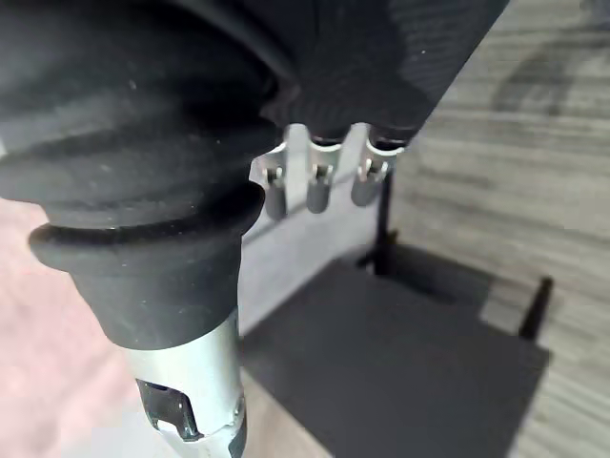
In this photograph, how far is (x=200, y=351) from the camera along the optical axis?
0.243 feet

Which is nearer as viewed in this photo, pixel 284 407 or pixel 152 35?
pixel 152 35

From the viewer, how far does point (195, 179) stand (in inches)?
2.04

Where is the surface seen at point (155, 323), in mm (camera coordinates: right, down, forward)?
(-33, 19, 67)

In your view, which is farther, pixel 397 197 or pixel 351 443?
pixel 397 197

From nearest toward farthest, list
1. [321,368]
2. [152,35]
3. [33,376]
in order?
[152,35] < [33,376] < [321,368]

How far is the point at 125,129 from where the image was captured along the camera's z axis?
0.04 metres

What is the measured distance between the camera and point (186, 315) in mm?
69

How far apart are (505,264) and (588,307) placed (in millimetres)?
169

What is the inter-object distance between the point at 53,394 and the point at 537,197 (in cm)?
81.1

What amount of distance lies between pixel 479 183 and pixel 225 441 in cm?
70.2

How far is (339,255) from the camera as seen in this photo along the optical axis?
28.97 inches

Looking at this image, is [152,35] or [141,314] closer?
[152,35]

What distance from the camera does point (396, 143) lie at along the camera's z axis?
109 millimetres

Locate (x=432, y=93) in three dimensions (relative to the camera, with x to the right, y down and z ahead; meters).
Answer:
(0.035, -0.039, 0.076)

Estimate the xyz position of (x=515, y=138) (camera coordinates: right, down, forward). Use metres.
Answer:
(0.409, -0.192, 0.543)

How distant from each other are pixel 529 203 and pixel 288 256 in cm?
50.1

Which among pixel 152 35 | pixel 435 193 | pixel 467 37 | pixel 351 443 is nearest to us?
pixel 152 35

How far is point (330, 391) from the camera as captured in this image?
46.9 cm

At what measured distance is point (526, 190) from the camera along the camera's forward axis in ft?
1.88

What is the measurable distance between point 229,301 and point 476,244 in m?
0.78

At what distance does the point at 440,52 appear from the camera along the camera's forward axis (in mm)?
63

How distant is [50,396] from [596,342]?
0.97 meters
